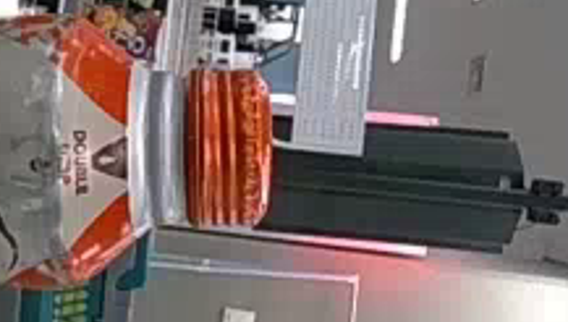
What depth would a depth sensor at the camera report for the spot at (168,278)?
1: 2.31 m 2: 4.03 m
1
Depth estimate for the spot at (522,239), please.
1: 1.56 m 2: 3.34 m
2
Does the spot at (425,19) fall at a range of less than 10 m from the camera?
1: Yes 2: No
1
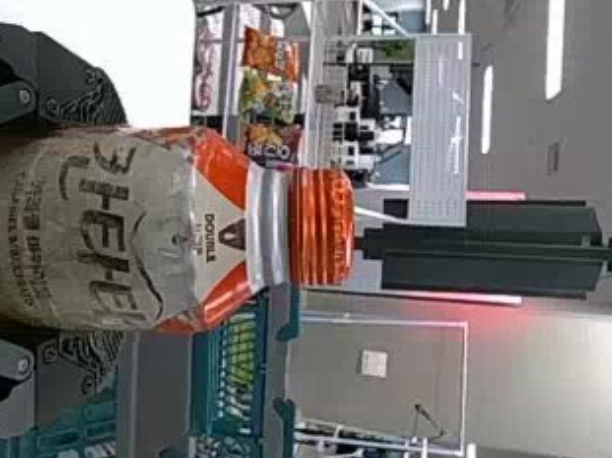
What depth would a depth sensor at the camera report for the spot at (553,52)?
1: 7.46 m 2: 25.00 m 3: 13.66 m 4: 4.07 m
4
Depth estimate for the spot at (398,417), please.
1: 2.22 m 2: 0.51 m 3: 0.25 m 4: 1.07 m
1
Does the spot at (144,396) fall at a range of less than 0.51 m from the camera?
1: No 2: Yes
2
